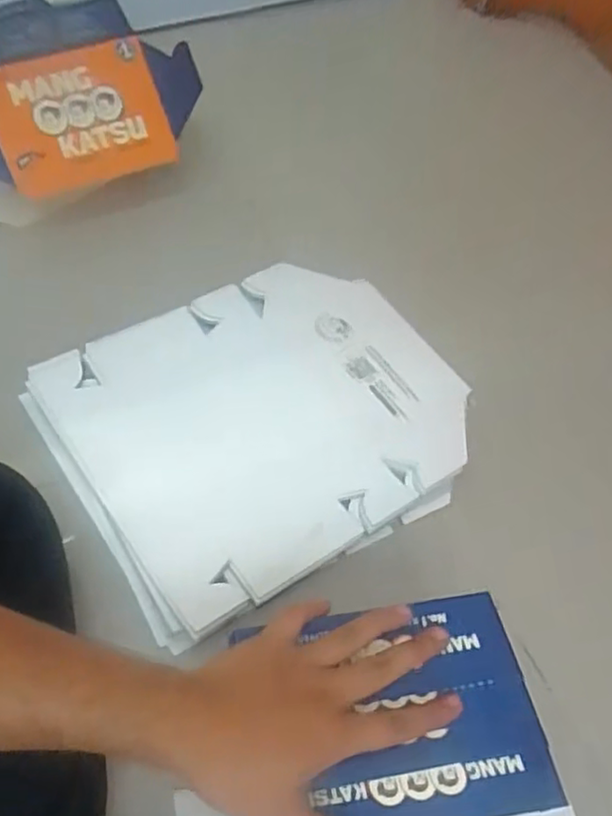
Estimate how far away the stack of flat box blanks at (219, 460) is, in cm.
59.3
